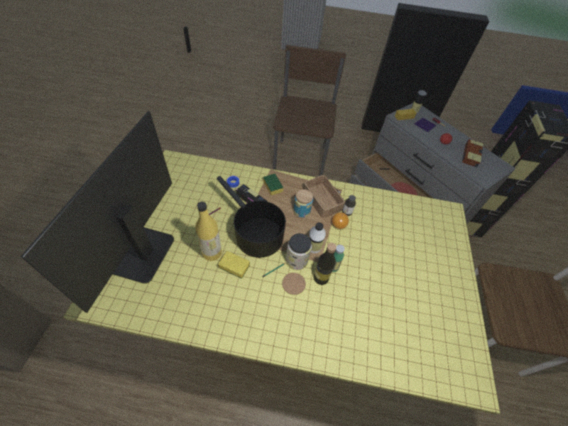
Question: Depth to point column 417, row 172, please. No need to be exact. Write numbers in words.
Answer: two hundred eleven centimetres

Question: Distance of the coaster at column 294, row 283 from the lens? No need to be exact. Write numbers in words.
Answer: one hundred twenty-four centimetres

Question: Would you say the bottle at column 317, row 237 sits under 200 centimetres away from the camera? Write 1 for yes and 0 for no.
Answer: 1

Question: How far does the camera sit from the pot at column 257, row 226? No need to be exact. Write numbers in words.
Answer: one hundred thirty-nine centimetres

Question: How far into the scene is the sponge at column 272, row 184, counting from the camera? No need to be exact. Write numbers in words.
Answer: one hundred forty-nine centimetres

Question: Which has the lower depth value, point column 141, row 272 or point column 370, row 158?
Answer: point column 141, row 272

Question: camera to point column 252, row 162 distance pls
No need to be exact. Write numbers in words.
Answer: two hundred seventy-eight centimetres

Question: I need to know: is point column 296, row 342 nearer the camera than point column 170, row 181 is? Write 1 for yes and 0 for no.
Answer: 1

